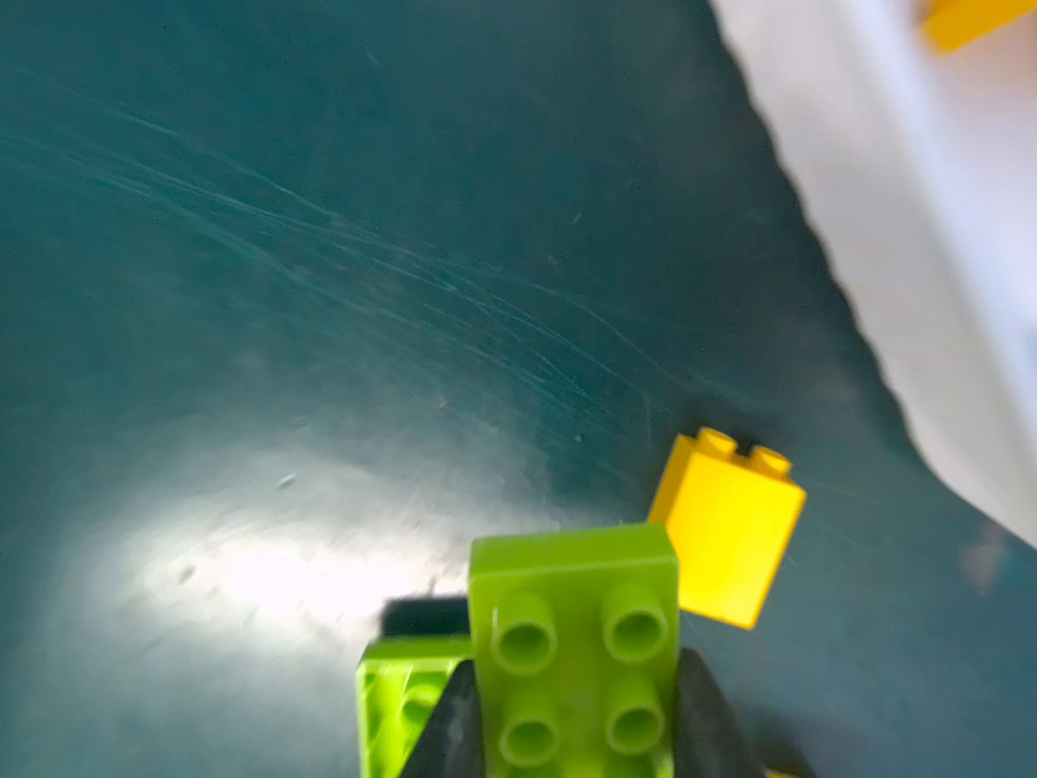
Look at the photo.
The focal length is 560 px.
Which half of the frame is the better place to drop a tool that must not touch the yellow brick near (727,546), left or right? Answer in JSON. -> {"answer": "left"}
If they were matching objects, which would take up fewer pixels in this wrist-camera shot, the lime green brick near (574,589) or the yellow brick near (727,546)? Answer in JSON. -> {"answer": "the yellow brick"}
Does reaching the yellow brick near (727,546) with the camera take a longer move than reaching the lime green brick near (574,589)? Answer in JSON. -> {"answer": "yes"}
Should someone behind the camera, looking the same way, grab the yellow brick near (727,546) with their left or right hand to avoid reaching across their body? Answer in JSON. -> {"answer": "right"}
